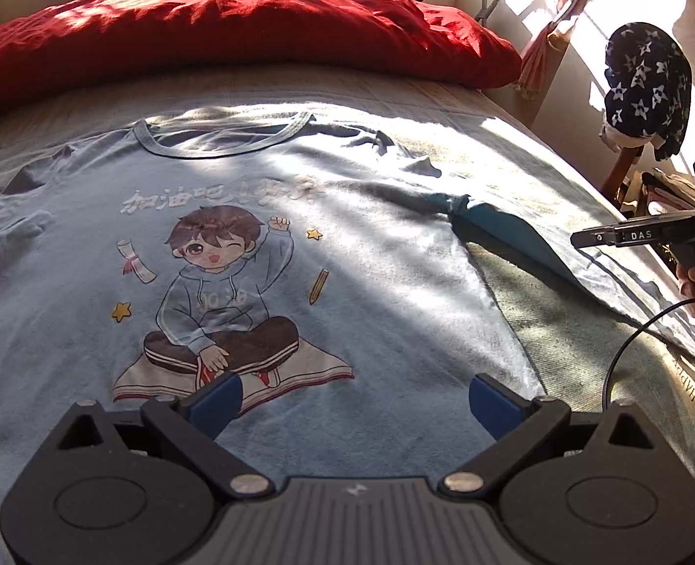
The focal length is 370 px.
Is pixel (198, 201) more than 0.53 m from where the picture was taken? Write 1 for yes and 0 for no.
0
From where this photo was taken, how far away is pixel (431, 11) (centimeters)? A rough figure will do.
around 74 cm
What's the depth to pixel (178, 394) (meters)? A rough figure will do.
around 0.16 m
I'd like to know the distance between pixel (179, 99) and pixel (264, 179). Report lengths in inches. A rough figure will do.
around 10 in
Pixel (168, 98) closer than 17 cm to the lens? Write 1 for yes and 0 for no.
0
